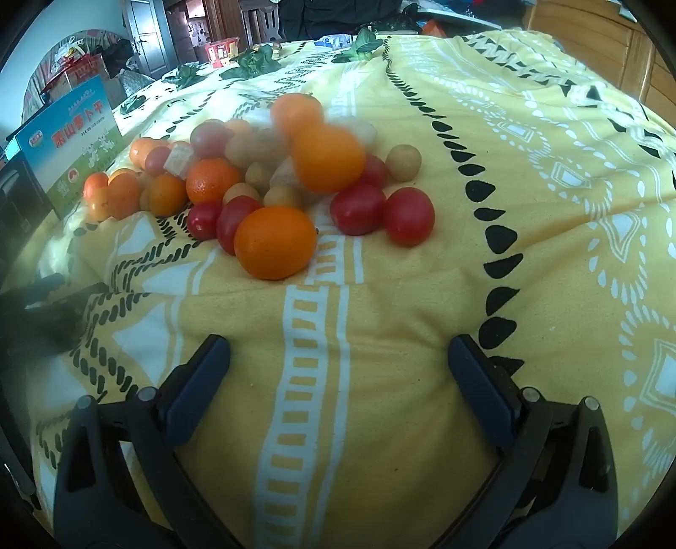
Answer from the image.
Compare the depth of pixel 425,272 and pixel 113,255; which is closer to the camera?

Pixel 425,272

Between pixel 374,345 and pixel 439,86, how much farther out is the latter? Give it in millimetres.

About 180 millimeters

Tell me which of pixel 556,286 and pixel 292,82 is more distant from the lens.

Pixel 292,82

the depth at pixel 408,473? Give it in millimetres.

About 66 millimeters

